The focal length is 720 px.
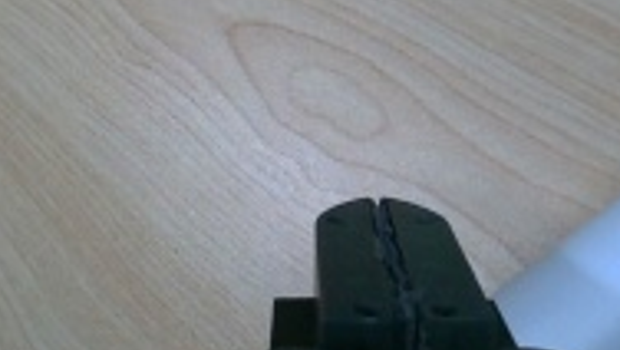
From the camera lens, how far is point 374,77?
0.151 metres

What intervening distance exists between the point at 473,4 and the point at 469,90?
21 mm

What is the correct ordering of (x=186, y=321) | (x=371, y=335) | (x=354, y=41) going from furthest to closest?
(x=354, y=41) > (x=186, y=321) > (x=371, y=335)

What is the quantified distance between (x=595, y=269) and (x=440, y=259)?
0.92 inches

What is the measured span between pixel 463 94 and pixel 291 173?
1.50 inches

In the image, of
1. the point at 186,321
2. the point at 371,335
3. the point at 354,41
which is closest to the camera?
the point at 371,335

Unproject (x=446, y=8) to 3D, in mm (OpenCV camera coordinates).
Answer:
(29, -36, 156)

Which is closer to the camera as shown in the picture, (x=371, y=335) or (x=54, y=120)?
(x=371, y=335)

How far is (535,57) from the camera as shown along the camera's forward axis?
14.6 cm

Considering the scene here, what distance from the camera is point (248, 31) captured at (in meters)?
0.163

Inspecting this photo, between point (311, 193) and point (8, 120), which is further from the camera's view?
point (8, 120)

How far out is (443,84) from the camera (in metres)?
0.148

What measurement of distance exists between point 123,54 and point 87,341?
0.067 metres

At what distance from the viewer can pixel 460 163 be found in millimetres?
139

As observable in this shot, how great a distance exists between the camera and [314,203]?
0.141 meters

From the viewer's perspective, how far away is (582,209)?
0.131 m

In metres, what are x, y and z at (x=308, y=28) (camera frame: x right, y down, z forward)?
(0.000, -0.032, 0.160)

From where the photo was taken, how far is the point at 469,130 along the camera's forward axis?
0.142 m

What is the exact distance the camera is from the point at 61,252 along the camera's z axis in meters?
0.148

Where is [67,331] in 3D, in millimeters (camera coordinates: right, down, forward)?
(-47, 31, 139)

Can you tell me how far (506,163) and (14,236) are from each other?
0.102m

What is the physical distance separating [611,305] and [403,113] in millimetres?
63
